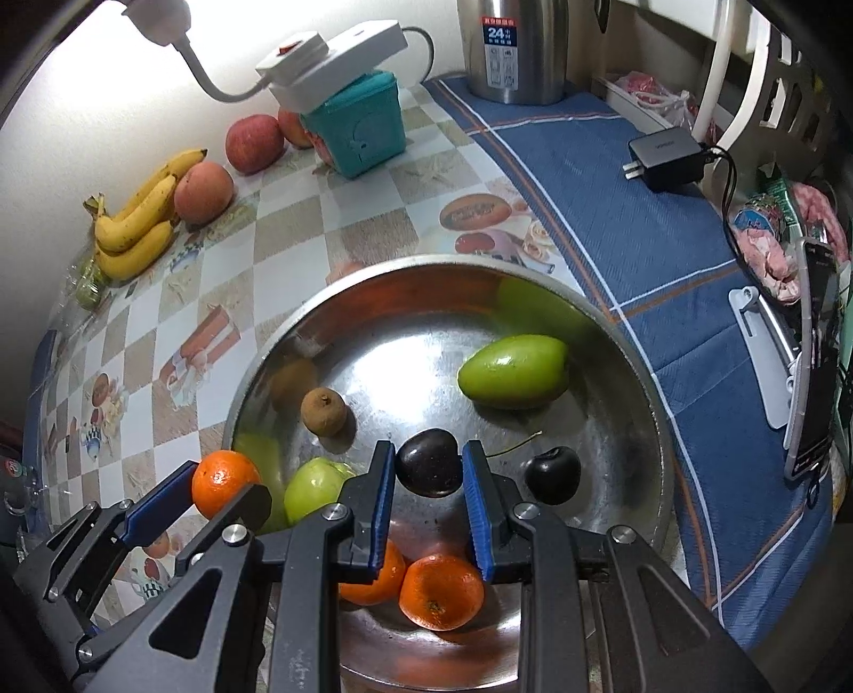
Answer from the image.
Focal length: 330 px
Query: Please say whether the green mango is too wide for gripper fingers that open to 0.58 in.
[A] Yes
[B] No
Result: [A]
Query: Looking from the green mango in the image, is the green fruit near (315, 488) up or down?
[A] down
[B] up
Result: [A]
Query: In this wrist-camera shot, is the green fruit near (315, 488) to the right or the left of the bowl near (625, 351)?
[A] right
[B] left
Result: [B]
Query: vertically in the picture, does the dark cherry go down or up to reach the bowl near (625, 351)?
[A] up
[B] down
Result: [A]
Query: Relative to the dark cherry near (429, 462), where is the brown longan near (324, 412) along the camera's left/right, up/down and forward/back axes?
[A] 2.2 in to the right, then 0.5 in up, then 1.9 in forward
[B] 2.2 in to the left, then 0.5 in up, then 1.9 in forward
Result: [B]
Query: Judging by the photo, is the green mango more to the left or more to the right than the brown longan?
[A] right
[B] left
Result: [A]
